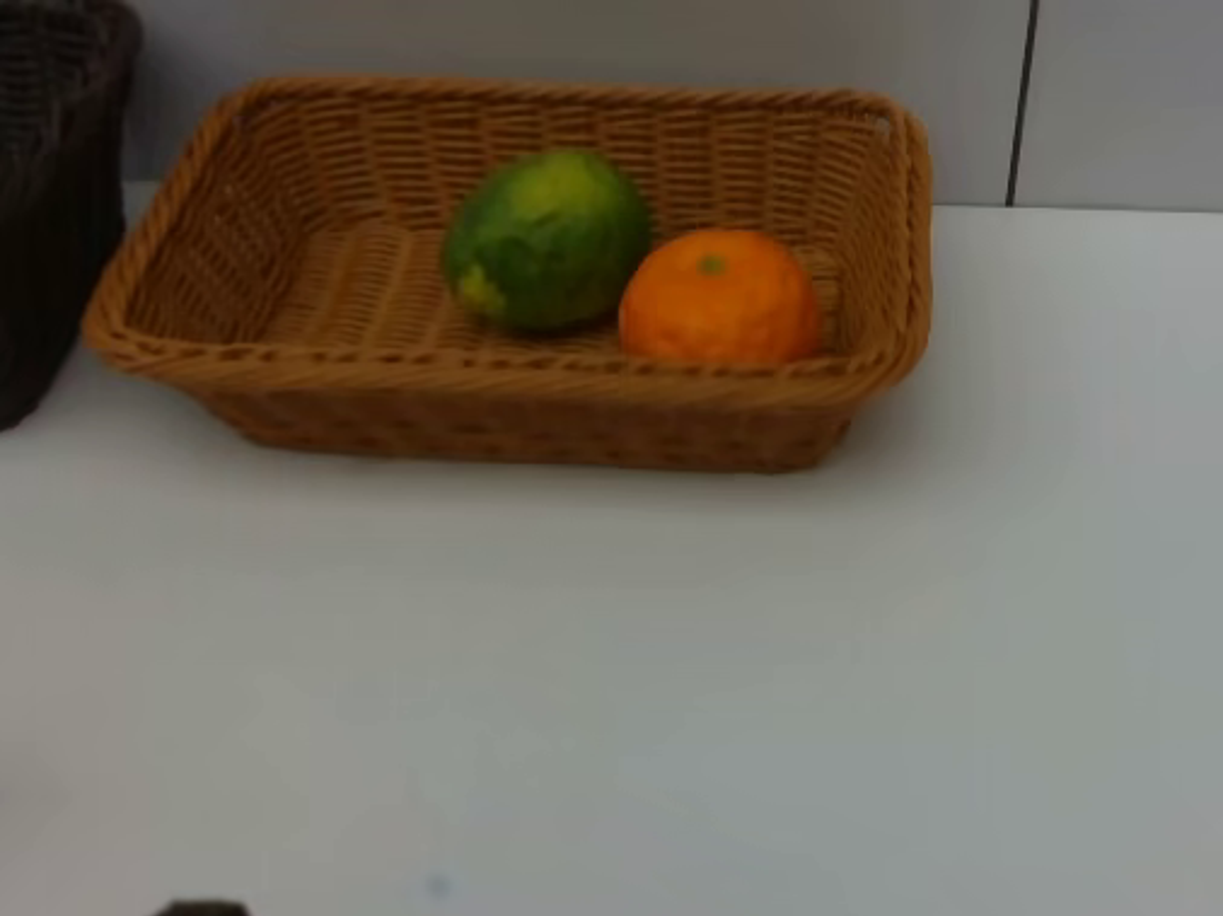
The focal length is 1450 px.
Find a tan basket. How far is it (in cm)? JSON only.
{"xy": [487, 412], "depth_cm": 52.3}
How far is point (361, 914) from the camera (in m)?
0.43
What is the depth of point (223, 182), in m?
0.60
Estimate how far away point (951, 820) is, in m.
0.45
